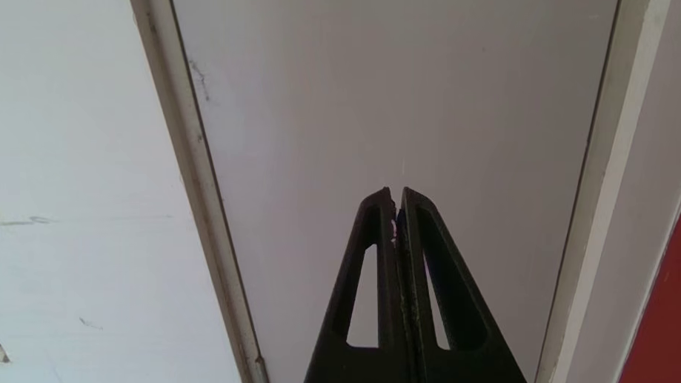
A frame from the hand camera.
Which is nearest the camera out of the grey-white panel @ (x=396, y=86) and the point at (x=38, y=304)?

the grey-white panel @ (x=396, y=86)

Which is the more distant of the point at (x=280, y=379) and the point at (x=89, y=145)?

the point at (x=280, y=379)

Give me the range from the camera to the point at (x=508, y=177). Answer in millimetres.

approx. 661 mm

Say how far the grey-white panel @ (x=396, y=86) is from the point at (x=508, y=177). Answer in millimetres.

approx. 203 mm

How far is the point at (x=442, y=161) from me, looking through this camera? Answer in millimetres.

approx. 654 mm

